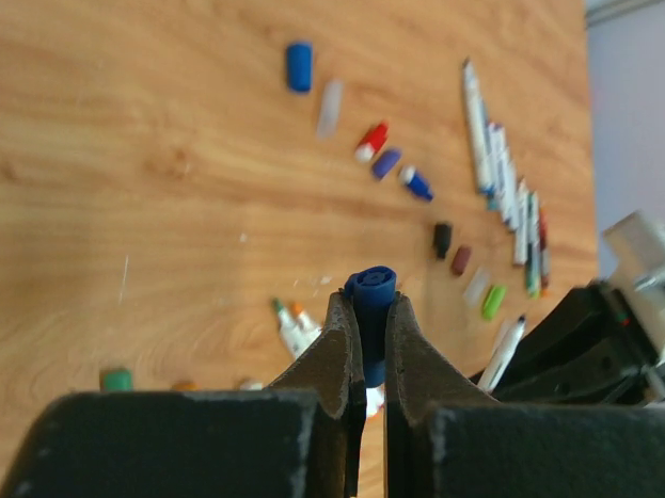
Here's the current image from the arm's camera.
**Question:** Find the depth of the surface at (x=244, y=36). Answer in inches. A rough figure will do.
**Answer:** Close to 12 inches.

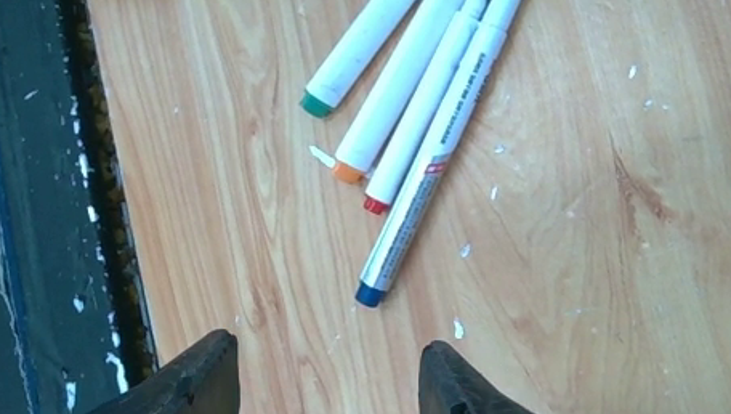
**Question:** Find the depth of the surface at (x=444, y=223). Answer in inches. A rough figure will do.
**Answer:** Close to 9 inches.

